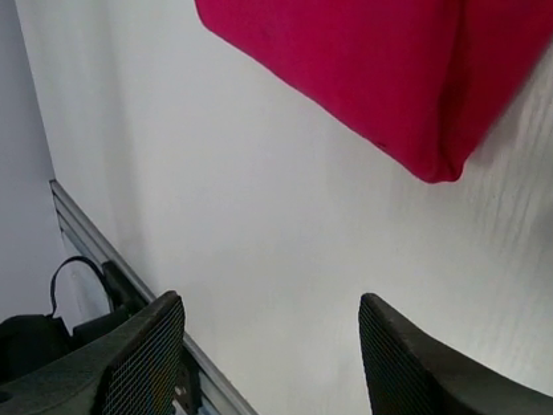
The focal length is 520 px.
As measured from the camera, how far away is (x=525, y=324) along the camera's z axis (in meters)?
0.16

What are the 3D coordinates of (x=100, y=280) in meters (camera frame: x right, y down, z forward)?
(-0.196, 0.081, 0.571)

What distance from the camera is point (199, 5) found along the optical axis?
214 millimetres

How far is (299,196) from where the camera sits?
239 millimetres

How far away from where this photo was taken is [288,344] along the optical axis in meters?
0.29

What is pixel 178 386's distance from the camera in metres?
0.45

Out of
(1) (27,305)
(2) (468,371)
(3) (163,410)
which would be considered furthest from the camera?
(1) (27,305)

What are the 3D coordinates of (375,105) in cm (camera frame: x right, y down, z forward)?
(2.7, -2.8, 14.5)

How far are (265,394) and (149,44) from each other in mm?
234

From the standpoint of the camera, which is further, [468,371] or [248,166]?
[248,166]

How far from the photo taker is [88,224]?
0.60 meters

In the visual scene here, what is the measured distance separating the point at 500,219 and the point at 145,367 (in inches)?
4.37

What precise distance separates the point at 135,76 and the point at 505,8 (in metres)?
0.28

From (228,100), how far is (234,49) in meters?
0.03

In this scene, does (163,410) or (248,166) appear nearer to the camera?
(163,410)

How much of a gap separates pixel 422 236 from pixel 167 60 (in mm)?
197

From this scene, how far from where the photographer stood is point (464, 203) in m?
0.17

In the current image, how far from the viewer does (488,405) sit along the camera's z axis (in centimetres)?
7.2

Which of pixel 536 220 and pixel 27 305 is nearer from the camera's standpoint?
pixel 536 220

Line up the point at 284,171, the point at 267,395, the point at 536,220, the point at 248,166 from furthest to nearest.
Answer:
1. the point at 267,395
2. the point at 248,166
3. the point at 284,171
4. the point at 536,220

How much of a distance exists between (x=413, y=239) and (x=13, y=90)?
1.990 ft

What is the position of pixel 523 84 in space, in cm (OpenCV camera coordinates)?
(6.6, -3.3, 13.9)

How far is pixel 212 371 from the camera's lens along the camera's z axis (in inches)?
15.96
